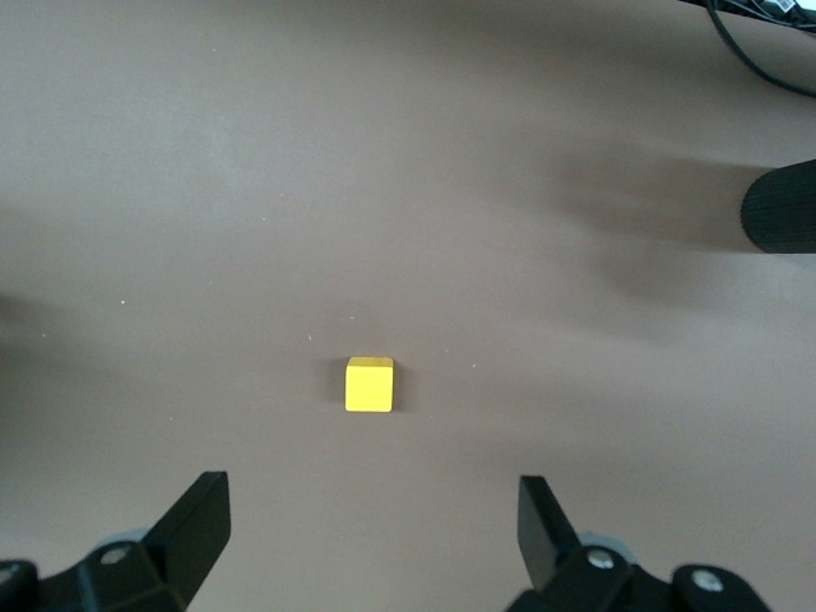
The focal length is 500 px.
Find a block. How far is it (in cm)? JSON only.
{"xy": [369, 385], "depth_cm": 52.7}
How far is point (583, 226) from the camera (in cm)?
55.6
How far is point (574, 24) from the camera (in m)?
0.532
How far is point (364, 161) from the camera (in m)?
0.549
